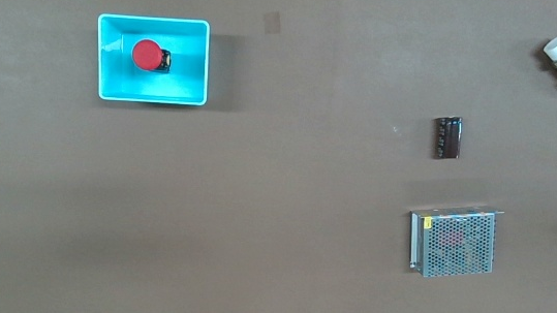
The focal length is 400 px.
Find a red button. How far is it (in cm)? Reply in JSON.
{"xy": [147, 53], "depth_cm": 52.1}
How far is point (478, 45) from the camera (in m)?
0.580
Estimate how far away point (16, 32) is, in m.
0.577
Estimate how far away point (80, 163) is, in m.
0.619
